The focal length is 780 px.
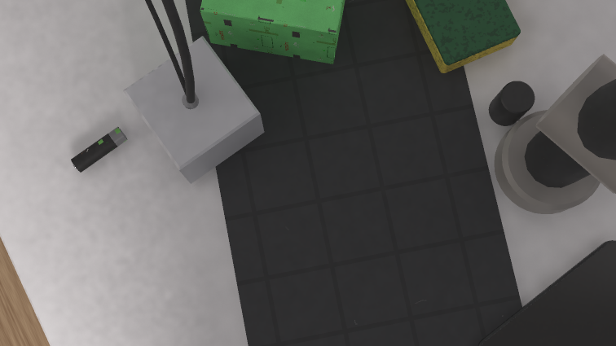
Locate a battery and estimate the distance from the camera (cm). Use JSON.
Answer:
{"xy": [99, 150], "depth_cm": 67.2}

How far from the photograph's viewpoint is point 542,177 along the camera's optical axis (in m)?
0.630

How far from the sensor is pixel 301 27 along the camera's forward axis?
62.5cm

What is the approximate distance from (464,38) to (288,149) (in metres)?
0.179

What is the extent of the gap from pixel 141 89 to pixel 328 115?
167 mm

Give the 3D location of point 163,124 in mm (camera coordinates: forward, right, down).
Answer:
(620, -115, -38)

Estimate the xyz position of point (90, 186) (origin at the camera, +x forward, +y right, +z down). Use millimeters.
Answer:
(680, -191, 12)

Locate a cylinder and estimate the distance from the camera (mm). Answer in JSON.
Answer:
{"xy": [512, 103], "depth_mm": 649}

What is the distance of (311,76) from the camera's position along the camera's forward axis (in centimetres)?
69.8

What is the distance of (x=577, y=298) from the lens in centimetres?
65.5

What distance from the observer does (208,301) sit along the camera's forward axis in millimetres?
663

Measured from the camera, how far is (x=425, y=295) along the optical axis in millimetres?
663

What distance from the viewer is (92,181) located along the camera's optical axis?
68.1cm

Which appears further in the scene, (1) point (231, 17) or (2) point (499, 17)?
(2) point (499, 17)

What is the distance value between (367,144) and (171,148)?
0.175 metres

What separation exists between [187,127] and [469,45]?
0.251 m

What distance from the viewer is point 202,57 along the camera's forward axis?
63.0cm
